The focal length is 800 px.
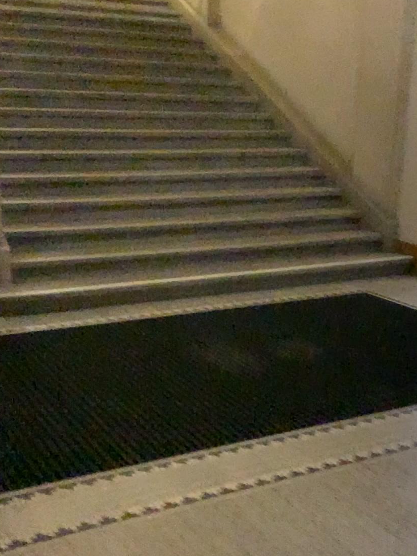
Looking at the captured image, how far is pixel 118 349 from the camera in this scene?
460 centimetres

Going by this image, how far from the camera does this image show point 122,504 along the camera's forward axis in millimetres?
2849

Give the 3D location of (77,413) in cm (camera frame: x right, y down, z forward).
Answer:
(-60, 62, 365)

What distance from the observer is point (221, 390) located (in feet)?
13.1

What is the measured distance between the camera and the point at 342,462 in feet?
10.6

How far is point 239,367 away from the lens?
431cm

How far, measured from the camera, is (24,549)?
2550 millimetres

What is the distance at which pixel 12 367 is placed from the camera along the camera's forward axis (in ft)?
13.8

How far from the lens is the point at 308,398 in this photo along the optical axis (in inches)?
153

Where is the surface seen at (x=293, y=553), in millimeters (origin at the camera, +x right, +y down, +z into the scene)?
(275, 897, 2556)

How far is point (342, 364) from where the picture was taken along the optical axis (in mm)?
4372
